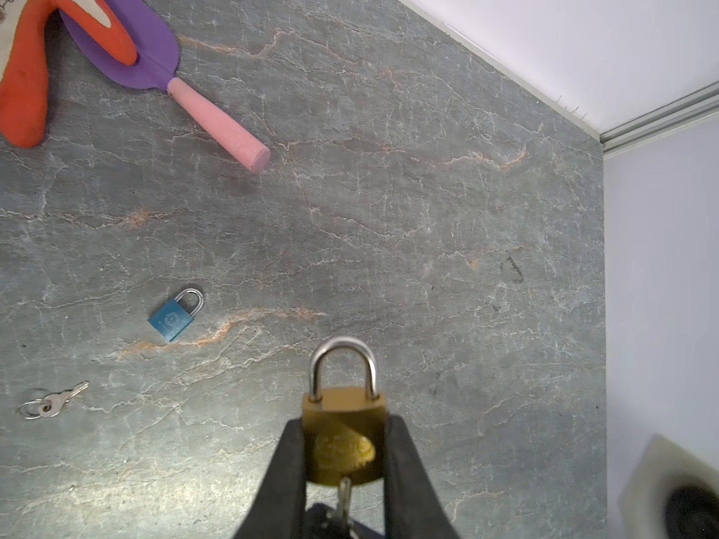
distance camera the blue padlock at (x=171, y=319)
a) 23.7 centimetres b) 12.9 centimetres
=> a)
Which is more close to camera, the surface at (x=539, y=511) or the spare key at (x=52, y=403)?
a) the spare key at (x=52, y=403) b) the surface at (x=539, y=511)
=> a)
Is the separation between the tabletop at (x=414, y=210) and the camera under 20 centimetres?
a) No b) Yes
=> a)
